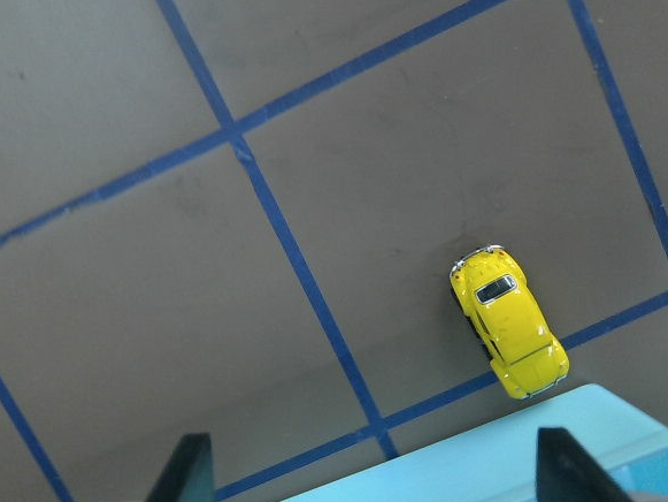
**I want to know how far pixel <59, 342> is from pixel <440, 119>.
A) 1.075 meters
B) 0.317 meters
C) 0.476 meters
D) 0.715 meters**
B) 0.317 meters

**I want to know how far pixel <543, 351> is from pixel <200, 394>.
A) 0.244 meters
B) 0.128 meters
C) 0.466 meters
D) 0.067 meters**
A) 0.244 meters

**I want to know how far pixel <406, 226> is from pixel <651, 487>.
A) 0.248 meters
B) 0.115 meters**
A) 0.248 meters

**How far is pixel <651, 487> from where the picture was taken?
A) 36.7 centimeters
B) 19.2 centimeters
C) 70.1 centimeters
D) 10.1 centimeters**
A) 36.7 centimeters

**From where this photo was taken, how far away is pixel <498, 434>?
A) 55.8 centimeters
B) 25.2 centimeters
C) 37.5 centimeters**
C) 37.5 centimeters

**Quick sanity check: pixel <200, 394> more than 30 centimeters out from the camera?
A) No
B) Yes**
B) Yes

